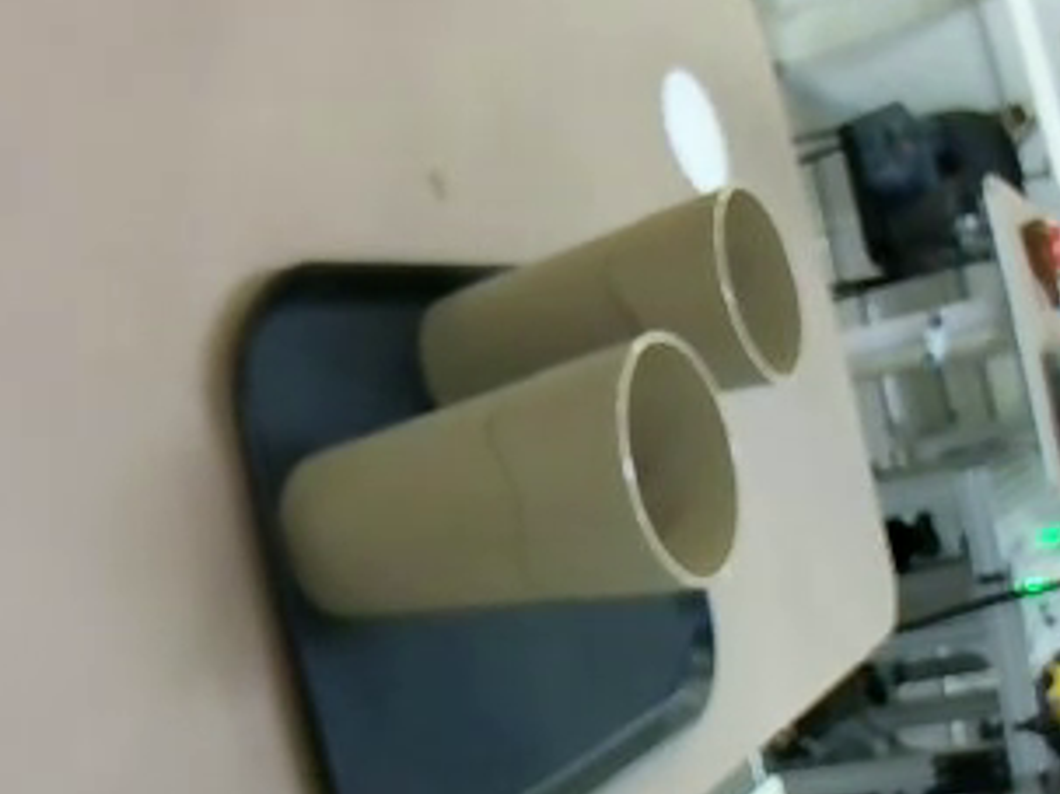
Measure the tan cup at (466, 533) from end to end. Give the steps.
True size ≈ 16.5 cm
Edge pixels: (310, 591), (727, 439)
Size in pixels = √((727 − 310)² + (591 − 439)²) = 444 px
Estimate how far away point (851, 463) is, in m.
1.074
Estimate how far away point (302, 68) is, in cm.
53.4
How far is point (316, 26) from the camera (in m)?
0.546
